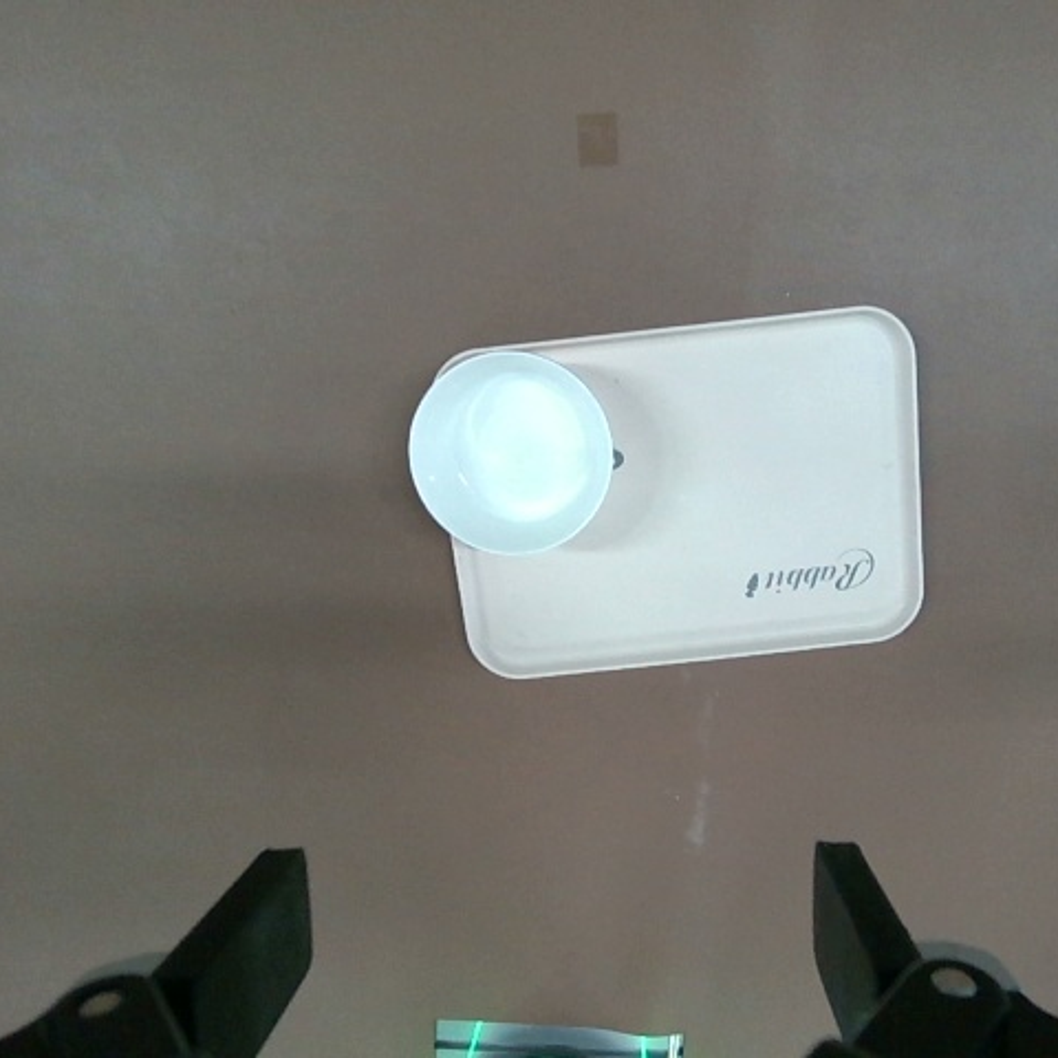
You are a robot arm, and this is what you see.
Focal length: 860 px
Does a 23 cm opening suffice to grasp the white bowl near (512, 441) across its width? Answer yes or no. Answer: yes
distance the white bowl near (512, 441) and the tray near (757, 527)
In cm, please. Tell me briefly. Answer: Around 16.8 cm, point to point.
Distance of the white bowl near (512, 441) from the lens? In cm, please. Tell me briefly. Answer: About 53.2 cm from the camera.
